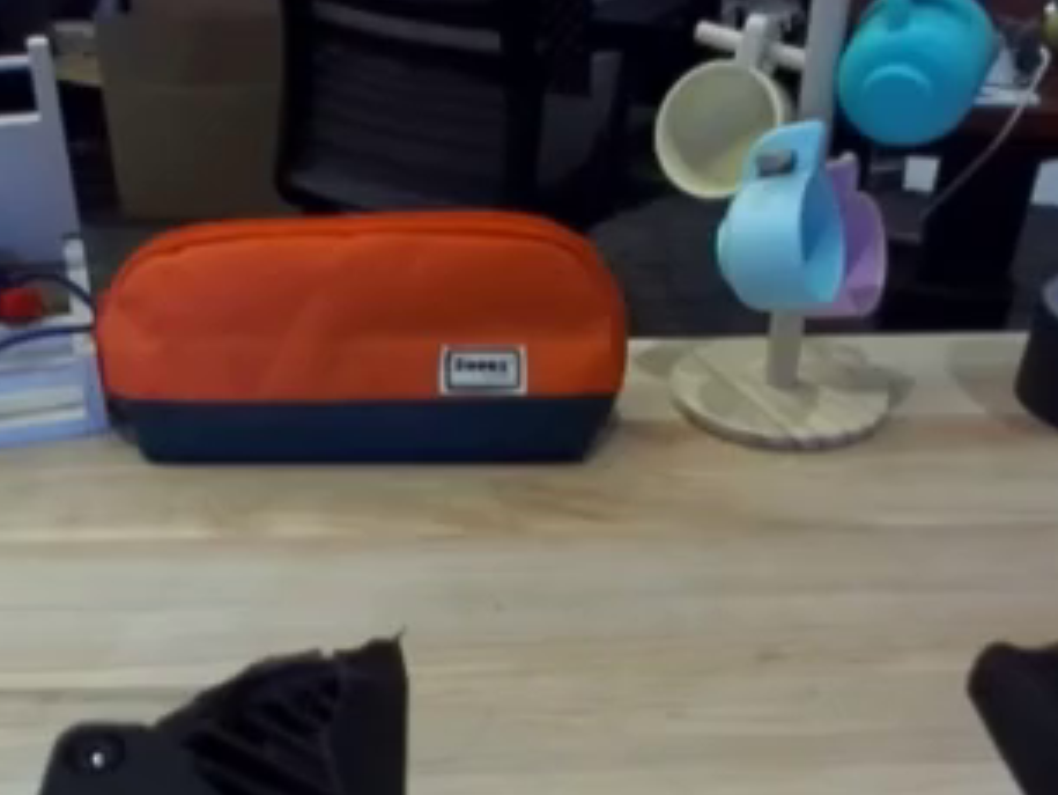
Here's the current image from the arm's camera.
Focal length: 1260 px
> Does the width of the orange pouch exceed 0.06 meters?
Yes.
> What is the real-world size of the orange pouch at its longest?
I'd guess 0.234 meters.
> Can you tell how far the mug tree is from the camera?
Close to 0.506 meters.
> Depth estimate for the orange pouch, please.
Its depth is about 0.541 meters.
